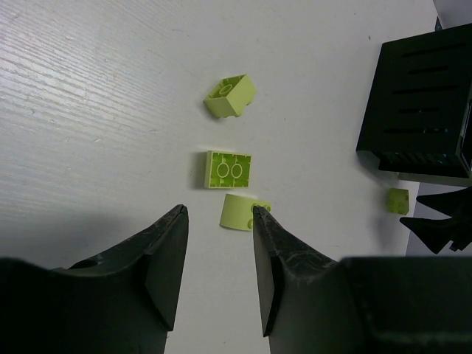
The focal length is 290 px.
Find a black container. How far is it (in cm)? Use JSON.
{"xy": [415, 127], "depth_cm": 40.3}
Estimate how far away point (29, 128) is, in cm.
17.5
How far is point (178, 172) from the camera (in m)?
0.248
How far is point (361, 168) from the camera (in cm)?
47.4
